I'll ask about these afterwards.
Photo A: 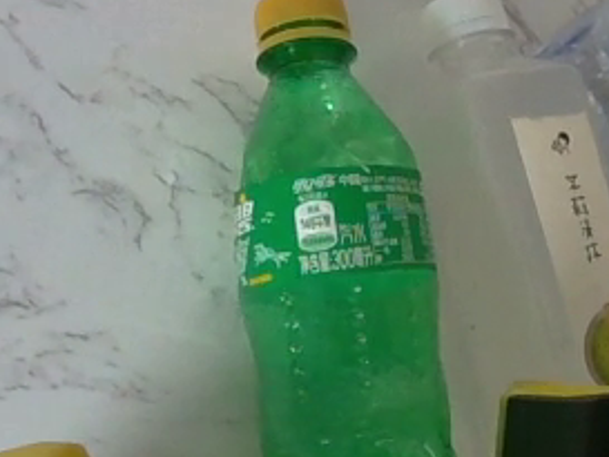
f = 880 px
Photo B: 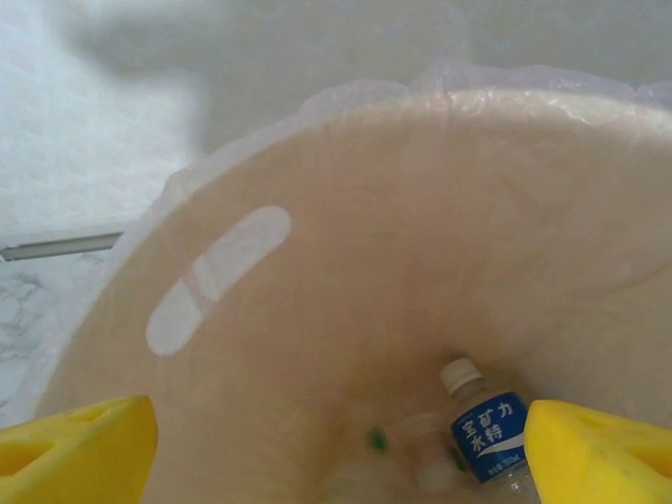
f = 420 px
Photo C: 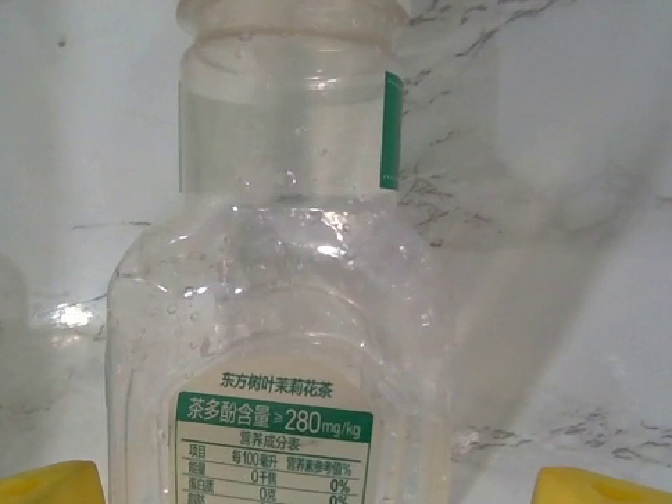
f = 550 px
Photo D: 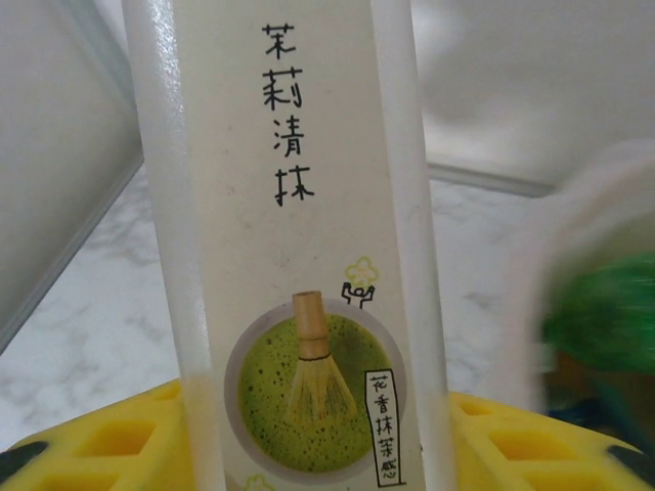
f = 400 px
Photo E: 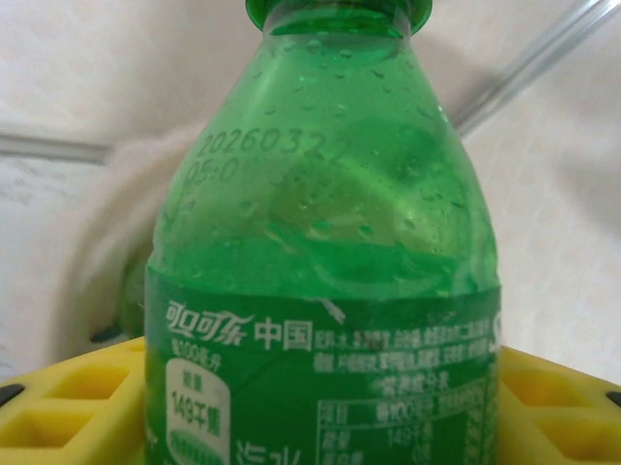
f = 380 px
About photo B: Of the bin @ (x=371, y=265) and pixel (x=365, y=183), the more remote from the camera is the bin @ (x=371, y=265).
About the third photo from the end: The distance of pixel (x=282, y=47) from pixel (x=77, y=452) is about 0.12 m.
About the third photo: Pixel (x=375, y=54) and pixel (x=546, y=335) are 0.08 m apart.
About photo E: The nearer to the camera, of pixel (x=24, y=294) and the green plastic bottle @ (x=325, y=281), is the green plastic bottle @ (x=325, y=281).
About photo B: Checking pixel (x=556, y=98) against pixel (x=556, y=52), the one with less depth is pixel (x=556, y=98).
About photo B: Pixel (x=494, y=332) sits 0.30 m from the camera.
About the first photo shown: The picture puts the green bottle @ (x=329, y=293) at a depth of 0.24 m.
